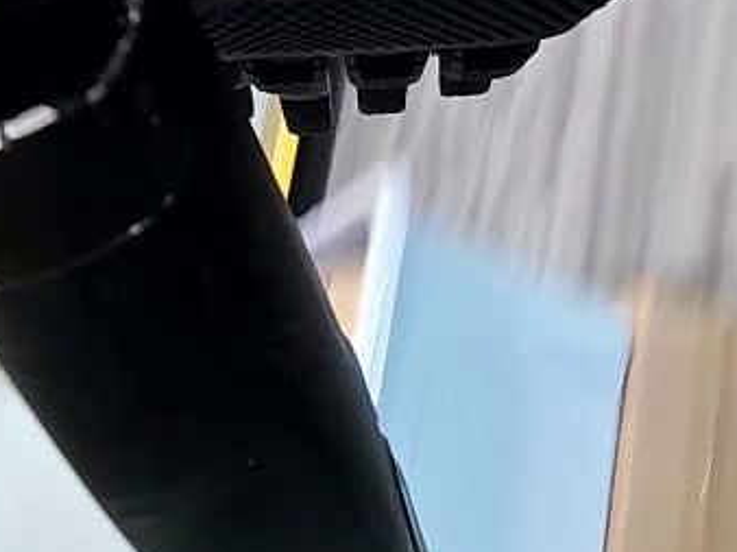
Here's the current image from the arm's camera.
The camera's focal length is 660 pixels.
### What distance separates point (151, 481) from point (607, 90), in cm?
110.7

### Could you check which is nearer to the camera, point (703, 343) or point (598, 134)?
point (703, 343)

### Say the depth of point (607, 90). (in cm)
105.4

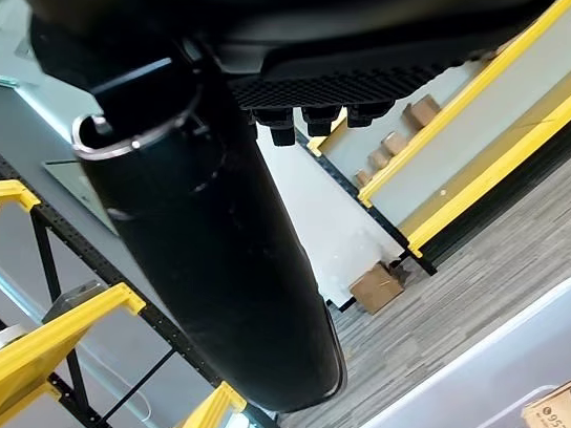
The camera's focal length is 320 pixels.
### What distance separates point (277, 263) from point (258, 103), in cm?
3.9

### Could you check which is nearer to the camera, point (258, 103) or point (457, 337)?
point (258, 103)

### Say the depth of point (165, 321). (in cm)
91.6

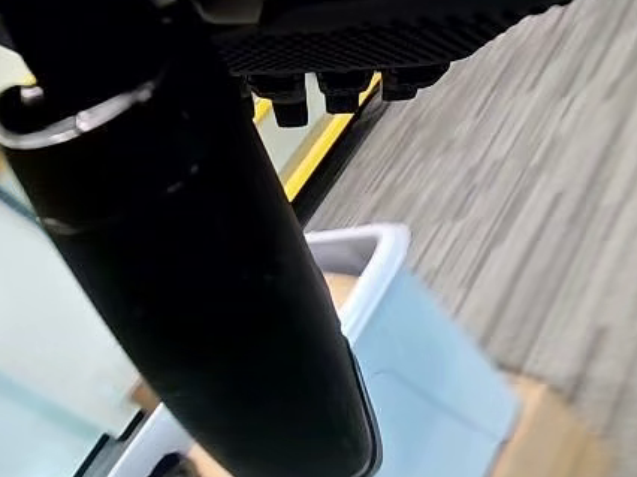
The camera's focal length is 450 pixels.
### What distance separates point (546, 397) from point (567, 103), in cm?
90.3

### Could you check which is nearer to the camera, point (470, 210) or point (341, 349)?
point (341, 349)

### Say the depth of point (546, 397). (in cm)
58.8

